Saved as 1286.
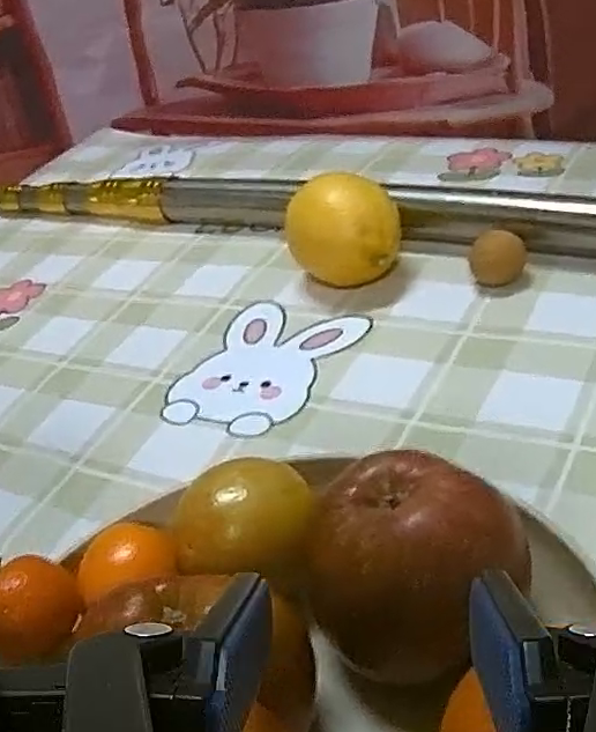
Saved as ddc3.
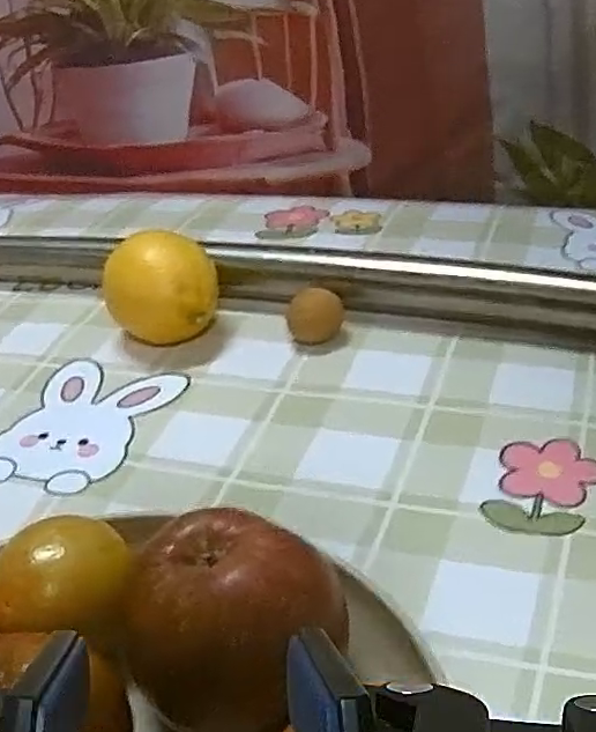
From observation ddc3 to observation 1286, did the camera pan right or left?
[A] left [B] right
A
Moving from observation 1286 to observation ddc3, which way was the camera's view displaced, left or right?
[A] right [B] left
A
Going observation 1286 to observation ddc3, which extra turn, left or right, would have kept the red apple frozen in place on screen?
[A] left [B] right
A
